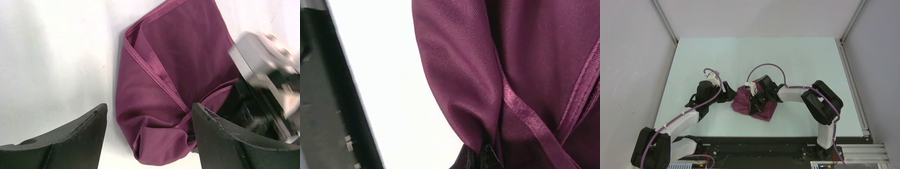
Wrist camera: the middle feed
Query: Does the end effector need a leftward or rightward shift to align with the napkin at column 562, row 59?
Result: Right.
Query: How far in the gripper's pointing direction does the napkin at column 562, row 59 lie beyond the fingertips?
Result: 1.7cm.
